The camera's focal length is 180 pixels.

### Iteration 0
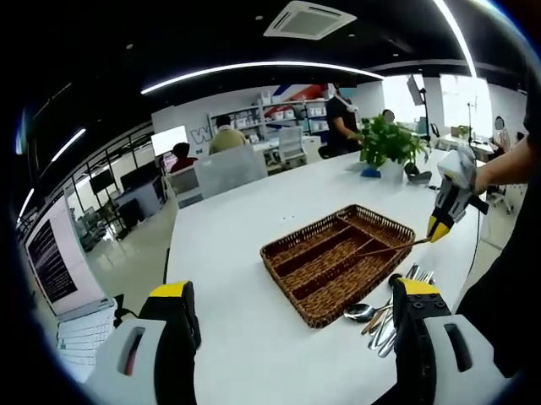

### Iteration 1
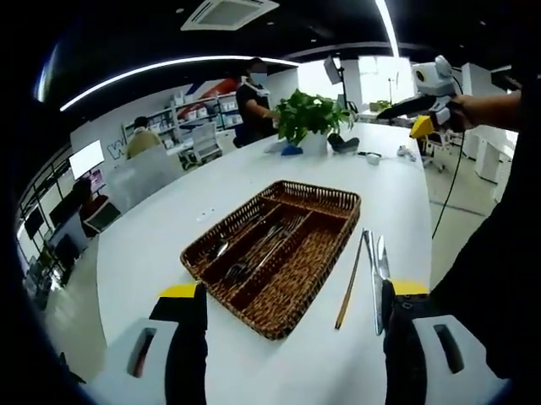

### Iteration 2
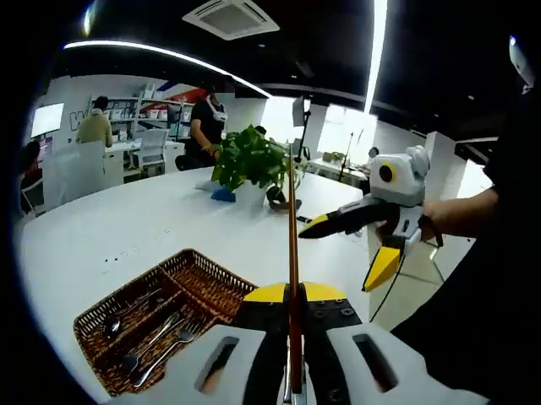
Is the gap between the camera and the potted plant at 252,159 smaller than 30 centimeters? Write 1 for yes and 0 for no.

0

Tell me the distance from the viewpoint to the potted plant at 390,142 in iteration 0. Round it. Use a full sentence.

The depth of the potted plant at 390,142 in iteration 0 is 68 centimeters.

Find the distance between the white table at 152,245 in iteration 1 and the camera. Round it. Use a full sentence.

The estimated depth of the white table at 152,245 in iteration 1 from the camera is 42 centimeters.

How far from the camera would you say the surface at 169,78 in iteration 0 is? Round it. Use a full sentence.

The depth at the surface at 169,78 in iteration 0 is 255 centimeters.

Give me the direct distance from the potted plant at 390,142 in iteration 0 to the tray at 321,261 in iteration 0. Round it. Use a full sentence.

Going straight from the potted plant at 390,142 in iteration 0 to the tray at 321,261 in iteration 0 covers 63 centimeters.

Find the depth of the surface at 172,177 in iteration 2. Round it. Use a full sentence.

The surface at 172,177 in iteration 2 lies at roughly 93 centimeters from the camera.

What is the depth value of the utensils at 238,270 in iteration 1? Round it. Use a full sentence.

The z-distance from the camera to the utensils at 238,270 in iteration 1 is 32 centimeters.

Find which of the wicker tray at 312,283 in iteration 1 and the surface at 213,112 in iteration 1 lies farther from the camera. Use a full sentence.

For the wicker tray at 312,283 in iteration 1 versus the surface at 213,112 in iteration 1, the deeper object is the surface at 213,112 in iteration 1.

